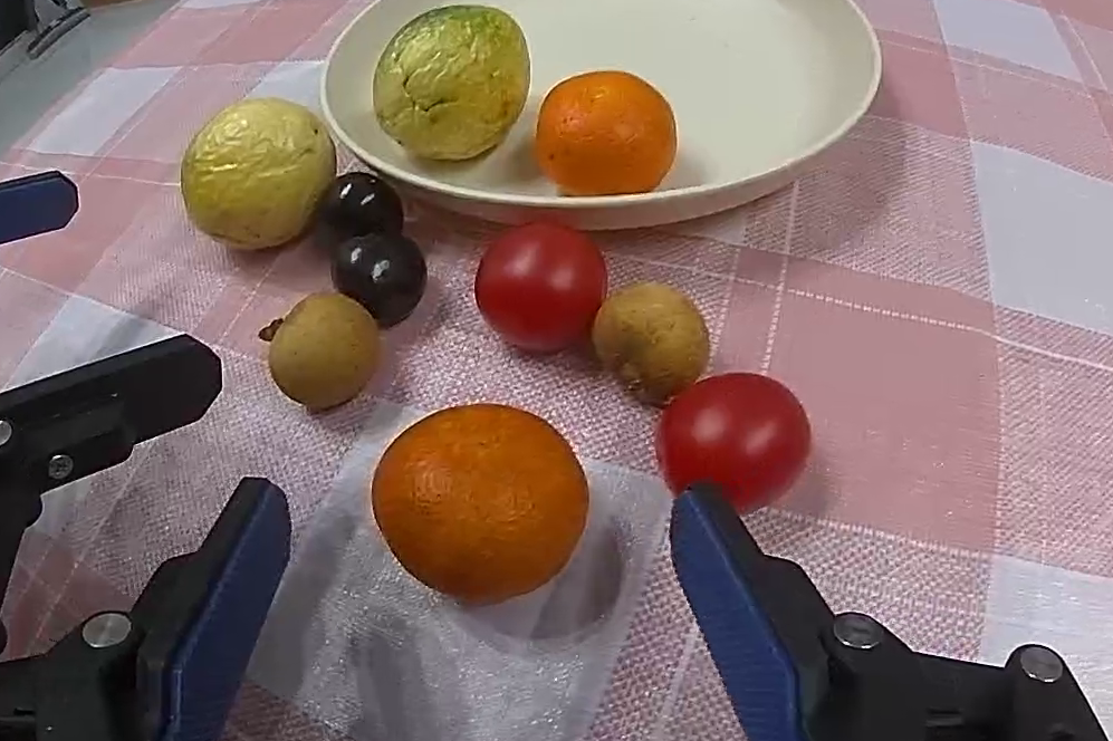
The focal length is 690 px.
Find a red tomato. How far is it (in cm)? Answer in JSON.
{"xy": [541, 275], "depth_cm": 15.2}
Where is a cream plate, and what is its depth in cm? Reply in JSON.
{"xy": [765, 64], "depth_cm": 22.3}
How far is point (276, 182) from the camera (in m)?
0.18
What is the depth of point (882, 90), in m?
0.21
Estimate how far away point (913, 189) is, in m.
0.18
